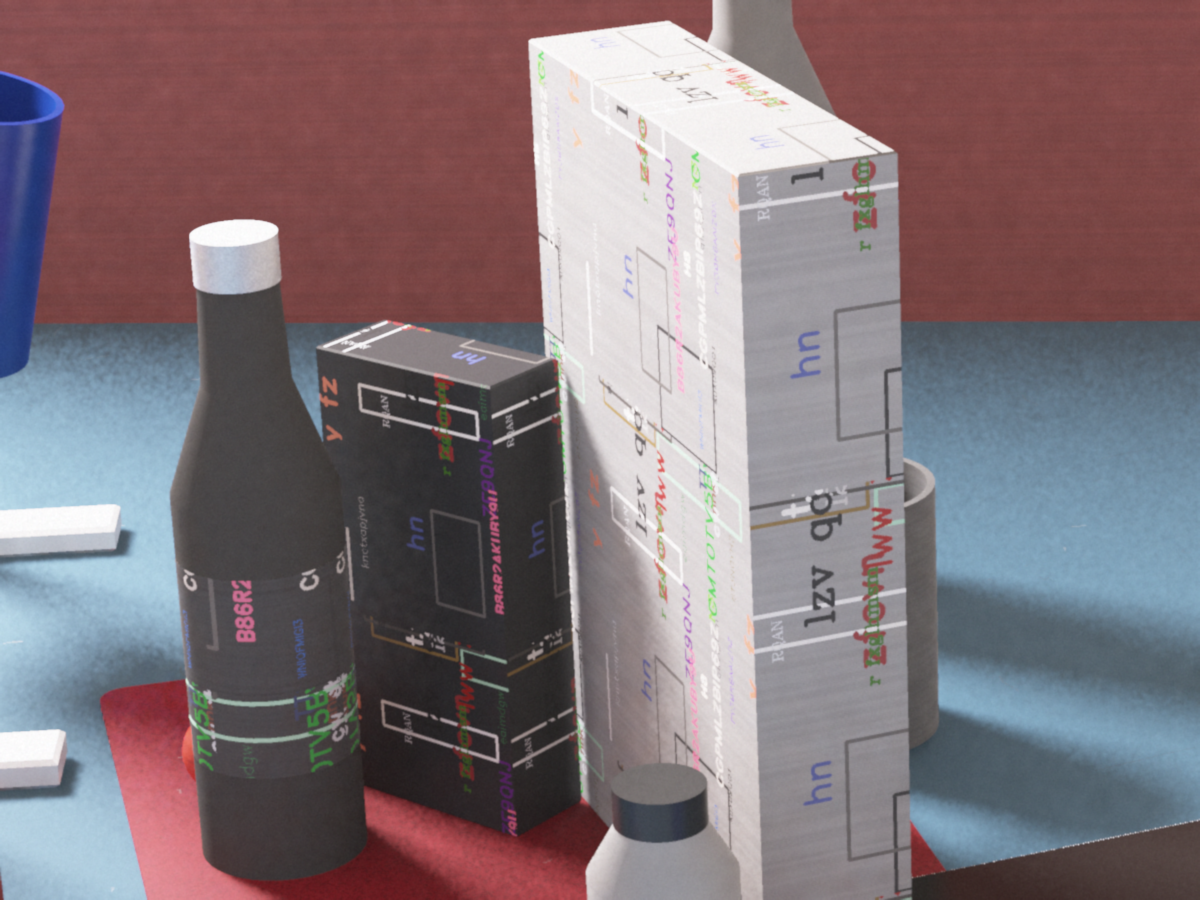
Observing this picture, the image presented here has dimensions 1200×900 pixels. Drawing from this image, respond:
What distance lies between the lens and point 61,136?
6.230 ft

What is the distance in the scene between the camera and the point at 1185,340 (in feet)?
5.986

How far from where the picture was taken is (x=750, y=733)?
46.22 inches

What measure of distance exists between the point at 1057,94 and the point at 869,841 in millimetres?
708

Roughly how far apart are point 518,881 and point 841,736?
0.562 feet

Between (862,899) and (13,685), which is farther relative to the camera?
(13,685)

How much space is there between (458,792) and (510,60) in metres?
0.600

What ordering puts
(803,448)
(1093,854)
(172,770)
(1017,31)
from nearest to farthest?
(803,448), (1093,854), (172,770), (1017,31)

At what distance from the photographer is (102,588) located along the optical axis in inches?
62.34

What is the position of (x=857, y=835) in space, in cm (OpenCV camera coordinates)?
(8.3, 12.5, 119.3)

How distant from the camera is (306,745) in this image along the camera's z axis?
129.4 centimetres

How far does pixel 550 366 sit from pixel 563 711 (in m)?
0.132

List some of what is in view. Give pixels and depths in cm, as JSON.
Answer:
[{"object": "box", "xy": [456, 570], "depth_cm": 131.1}]

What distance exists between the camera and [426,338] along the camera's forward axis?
132.6 cm

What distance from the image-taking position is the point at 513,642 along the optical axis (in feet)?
4.294

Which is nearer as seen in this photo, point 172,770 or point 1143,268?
point 172,770

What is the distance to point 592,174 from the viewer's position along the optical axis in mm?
1234

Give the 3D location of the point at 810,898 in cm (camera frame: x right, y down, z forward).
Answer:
(6.8, 14.5, 119.5)
